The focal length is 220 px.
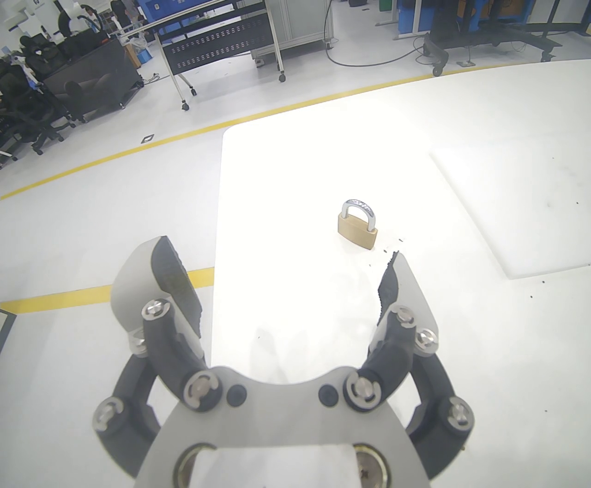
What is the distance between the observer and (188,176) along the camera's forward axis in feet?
5.339

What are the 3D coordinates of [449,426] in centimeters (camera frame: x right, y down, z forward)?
(4.9, 5.5, 6.1)

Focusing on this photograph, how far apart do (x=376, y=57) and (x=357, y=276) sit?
281.7 cm

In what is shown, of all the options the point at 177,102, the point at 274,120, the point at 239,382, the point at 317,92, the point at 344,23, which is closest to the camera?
the point at 239,382

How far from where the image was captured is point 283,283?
0.811 feet

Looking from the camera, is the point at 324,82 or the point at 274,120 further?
the point at 324,82

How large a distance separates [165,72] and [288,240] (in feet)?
14.783

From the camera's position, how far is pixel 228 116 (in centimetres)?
201.0

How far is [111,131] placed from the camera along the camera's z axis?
244.9 centimetres

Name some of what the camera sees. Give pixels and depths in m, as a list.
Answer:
- thin white mat (509, 208): 0.240 m
- padlock (357, 225): 0.235 m

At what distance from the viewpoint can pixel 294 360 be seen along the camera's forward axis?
8.08 inches

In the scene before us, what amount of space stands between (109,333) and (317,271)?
132.7 centimetres

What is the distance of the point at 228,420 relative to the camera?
54 mm

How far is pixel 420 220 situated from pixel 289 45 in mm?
3144

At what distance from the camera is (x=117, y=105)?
9.297 ft

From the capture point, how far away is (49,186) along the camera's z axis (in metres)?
2.040

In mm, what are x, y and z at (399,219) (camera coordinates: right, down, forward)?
(135, -29, 262)
